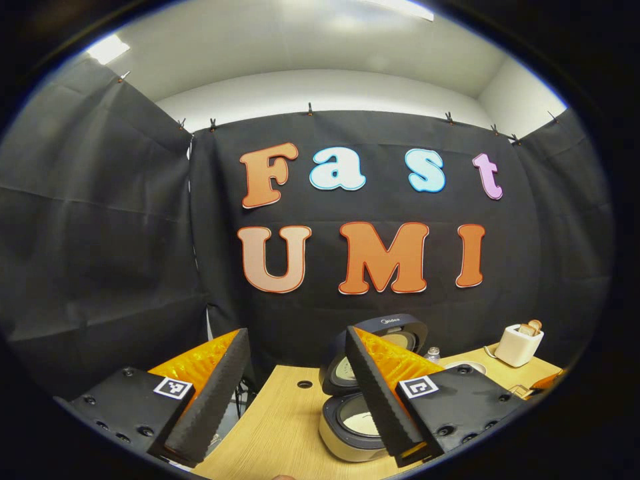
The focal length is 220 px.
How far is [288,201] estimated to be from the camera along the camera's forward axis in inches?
33.83

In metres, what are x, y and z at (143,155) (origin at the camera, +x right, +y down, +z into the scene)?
(-0.667, -0.387, 0.551)

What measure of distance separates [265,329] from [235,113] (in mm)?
1317

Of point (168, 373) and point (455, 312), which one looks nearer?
point (168, 373)

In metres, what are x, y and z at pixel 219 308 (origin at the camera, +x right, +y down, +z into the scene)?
(-0.470, 0.372, 0.881)

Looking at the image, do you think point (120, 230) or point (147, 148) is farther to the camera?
point (147, 148)

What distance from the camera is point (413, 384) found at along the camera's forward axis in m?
0.068

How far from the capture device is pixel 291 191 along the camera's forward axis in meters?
0.863

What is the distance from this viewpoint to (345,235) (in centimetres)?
82.1

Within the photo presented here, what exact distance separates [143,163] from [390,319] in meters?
0.962

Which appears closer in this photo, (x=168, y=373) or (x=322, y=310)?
(x=168, y=373)

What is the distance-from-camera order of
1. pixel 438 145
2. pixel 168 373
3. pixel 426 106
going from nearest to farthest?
pixel 168 373
pixel 438 145
pixel 426 106

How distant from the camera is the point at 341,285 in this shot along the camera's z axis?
815 mm

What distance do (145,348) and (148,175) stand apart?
729 millimetres

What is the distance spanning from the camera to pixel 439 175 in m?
0.816

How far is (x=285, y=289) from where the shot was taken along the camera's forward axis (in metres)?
0.848

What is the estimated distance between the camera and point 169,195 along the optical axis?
0.723 meters

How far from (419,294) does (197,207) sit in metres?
1.080

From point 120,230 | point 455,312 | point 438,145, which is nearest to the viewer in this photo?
point 120,230

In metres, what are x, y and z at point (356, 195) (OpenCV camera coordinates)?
(0.150, -0.205, 0.839)

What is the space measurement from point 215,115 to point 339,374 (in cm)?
144.3

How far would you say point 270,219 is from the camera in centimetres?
86.3

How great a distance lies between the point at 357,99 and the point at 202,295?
140.5 cm
